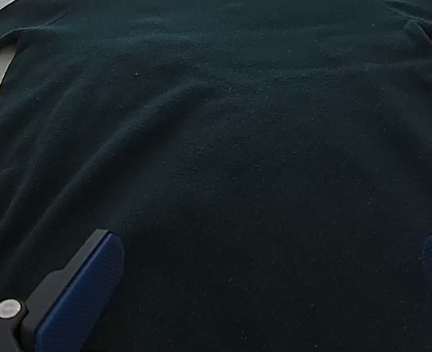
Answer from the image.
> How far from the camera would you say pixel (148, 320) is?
9.0 inches.
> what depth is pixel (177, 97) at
12.4 inches.
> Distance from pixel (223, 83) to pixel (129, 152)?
4.2 inches.
